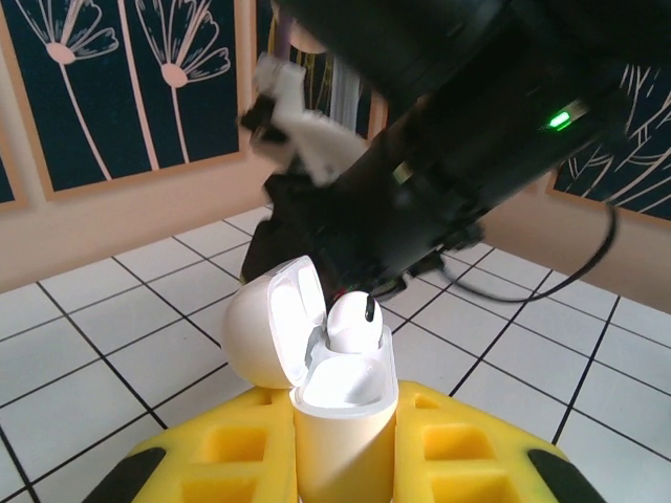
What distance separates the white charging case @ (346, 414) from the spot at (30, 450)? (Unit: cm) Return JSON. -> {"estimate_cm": 40}
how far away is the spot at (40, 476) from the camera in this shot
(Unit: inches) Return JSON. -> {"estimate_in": 13}
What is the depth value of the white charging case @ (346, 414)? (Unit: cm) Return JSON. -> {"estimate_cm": 7}
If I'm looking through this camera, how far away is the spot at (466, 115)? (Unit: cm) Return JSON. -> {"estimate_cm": 15}
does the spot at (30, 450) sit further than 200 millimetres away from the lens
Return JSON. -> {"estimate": true}
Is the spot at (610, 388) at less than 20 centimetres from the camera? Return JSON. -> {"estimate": false}
